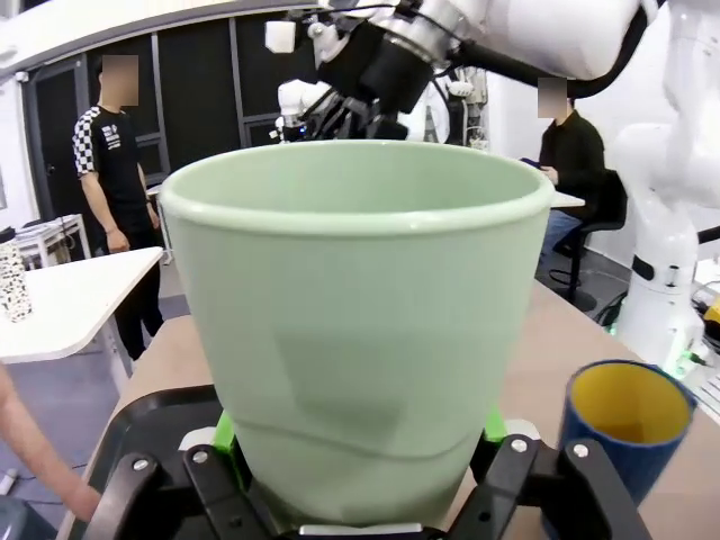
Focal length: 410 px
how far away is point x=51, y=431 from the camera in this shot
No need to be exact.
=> Estimated at 1.4 meters.
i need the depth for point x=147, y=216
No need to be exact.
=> The depth is 1.8 meters.
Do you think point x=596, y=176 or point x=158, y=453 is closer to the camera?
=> Going with point x=158, y=453.
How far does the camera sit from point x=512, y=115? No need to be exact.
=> It's 3.8 meters away.
